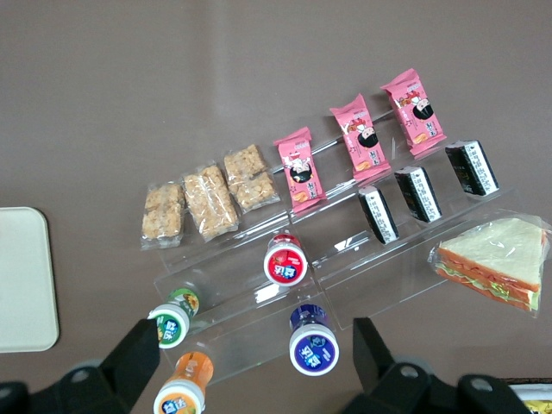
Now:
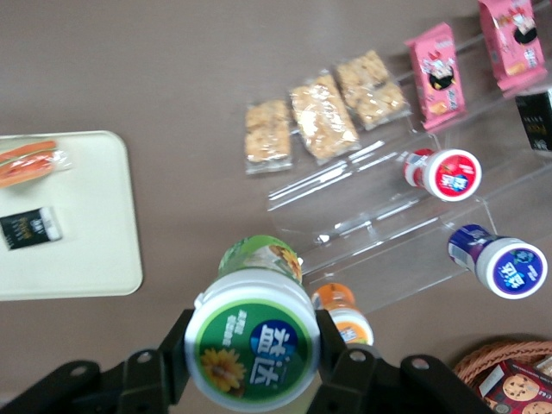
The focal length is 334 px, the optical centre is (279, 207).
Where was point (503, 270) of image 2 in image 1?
[302, 352]
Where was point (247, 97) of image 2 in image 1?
[151, 180]
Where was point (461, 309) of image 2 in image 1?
[345, 366]
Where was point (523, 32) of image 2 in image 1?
[365, 137]
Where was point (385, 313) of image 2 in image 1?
[277, 369]
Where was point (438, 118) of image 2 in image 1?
[302, 205]
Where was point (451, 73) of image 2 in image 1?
[309, 169]
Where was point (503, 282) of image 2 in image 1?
[303, 362]
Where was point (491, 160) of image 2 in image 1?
[363, 235]
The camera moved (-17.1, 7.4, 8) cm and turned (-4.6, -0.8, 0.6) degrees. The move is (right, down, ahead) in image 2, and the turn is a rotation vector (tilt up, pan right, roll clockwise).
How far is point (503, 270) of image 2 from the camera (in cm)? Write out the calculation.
In image 1: (302, 352)
Lens distortion: small
Corrected for the turn = (302, 352) rotated by (4.6, 0.8, -0.6) degrees = (307, 321)
Shift in x = 307 - 503 = -196 px
Pixels from centre = 307 - 279 = 28 px
Depth = (focal length * move right - pixels from centre * move ahead) / shift = (334 * (-17.1) - 28 * 8) / (-196) = (-5711.4 - 224) / (-196) = -5935.4 / (-196) = 30.3 cm
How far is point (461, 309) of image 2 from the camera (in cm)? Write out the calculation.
In image 1: (345, 366)
Lens distortion: small
Corrected for the turn = (345, 366) rotated by (4.6, 0.8, -0.6) degrees = (349, 334)
Shift in x = 349 - 461 = -112 px
Pixels from centre = 349 - 279 = 70 px
Depth = (focal length * move right - pixels from centre * move ahead) / shift = (334 * (-17.1) - 70 * 8) / (-112) = (-5711.4 - 560) / (-112) = -6271.4 / (-112) = 56.0 cm
